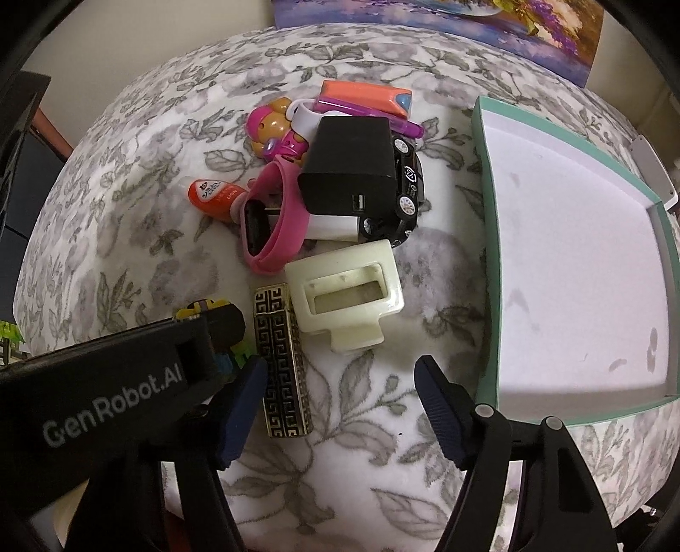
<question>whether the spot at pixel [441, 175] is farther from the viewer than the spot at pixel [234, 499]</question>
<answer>yes</answer>
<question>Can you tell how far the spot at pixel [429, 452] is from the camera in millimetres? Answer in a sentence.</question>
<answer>From the lens, the spot at pixel [429, 452] is about 115 mm away.</answer>
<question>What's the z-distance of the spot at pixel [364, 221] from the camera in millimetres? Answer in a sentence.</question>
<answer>The spot at pixel [364, 221] appears at a camera distance of 129 mm.</answer>
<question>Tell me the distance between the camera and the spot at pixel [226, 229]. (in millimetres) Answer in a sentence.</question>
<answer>In this image, the depth of the spot at pixel [226, 229] is roughly 163 mm.</answer>
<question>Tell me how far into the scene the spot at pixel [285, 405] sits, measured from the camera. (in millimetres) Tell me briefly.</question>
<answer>The depth of the spot at pixel [285, 405] is 116 mm.</answer>
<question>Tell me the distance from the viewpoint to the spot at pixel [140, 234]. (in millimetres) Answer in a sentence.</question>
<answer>The picture puts the spot at pixel [140, 234] at a depth of 174 mm.</answer>
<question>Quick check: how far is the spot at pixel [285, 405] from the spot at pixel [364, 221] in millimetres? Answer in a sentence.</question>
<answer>Going straight from the spot at pixel [285, 405] to the spot at pixel [364, 221] covers 100 mm.</answer>
